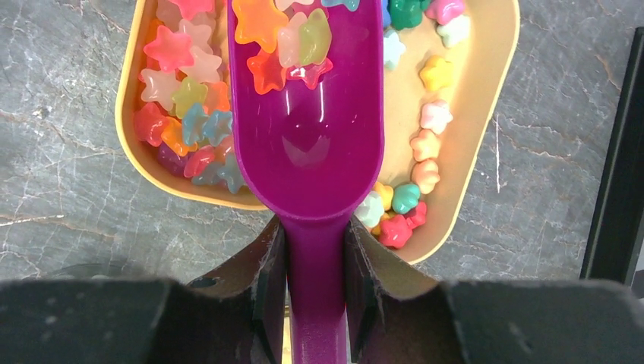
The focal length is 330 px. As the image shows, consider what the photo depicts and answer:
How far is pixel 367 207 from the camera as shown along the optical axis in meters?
0.210

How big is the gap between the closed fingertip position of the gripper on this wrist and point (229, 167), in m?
0.060

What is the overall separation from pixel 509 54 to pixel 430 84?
49mm

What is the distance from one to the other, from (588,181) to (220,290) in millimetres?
385

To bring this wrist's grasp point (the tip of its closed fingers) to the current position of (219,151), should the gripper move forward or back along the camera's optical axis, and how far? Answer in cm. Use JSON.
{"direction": "forward", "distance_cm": 2.5}

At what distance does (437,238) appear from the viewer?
0.726 feet

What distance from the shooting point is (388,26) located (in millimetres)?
205

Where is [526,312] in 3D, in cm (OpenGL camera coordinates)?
(2.0, -1.3, -3.2)

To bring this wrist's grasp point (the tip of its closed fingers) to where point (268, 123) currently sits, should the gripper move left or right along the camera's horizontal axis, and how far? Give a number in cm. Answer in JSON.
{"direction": "left", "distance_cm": 2.1}

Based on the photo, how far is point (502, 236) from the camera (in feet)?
0.988

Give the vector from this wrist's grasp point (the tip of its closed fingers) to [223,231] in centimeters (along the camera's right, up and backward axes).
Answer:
(-6.1, -1.5, -6.4)

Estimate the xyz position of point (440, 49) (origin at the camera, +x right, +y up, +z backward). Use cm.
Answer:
(8.3, 9.3, -22.7)

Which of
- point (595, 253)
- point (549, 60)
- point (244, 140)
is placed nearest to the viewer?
point (244, 140)

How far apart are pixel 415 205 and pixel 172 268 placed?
0.166m

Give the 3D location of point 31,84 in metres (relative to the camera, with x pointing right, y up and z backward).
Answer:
(-0.146, 0.050, -0.164)

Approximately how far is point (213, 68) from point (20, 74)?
0.313 ft

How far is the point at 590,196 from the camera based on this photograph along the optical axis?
1.083 ft

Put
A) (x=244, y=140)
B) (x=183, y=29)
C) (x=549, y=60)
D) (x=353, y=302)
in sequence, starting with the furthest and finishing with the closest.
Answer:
(x=549, y=60), (x=183, y=29), (x=244, y=140), (x=353, y=302)

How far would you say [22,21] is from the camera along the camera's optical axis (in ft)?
0.517

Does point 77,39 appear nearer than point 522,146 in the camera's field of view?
Yes

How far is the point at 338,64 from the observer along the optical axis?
0.468 ft

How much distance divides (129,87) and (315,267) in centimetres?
11.3

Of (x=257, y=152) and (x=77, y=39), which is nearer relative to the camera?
(x=257, y=152)

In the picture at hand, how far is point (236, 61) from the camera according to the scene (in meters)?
0.123

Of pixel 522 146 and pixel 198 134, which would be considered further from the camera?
pixel 522 146

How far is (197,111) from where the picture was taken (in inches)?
6.44

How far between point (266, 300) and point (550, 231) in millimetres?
347
